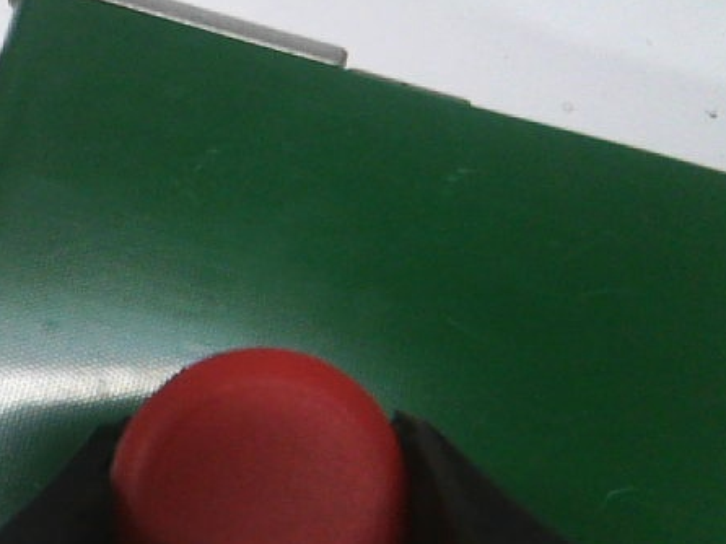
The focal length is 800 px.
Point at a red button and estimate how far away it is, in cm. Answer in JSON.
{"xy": [261, 482], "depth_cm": 10.5}
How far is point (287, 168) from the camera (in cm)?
18.4
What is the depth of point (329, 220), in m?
0.183
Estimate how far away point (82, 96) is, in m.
0.179
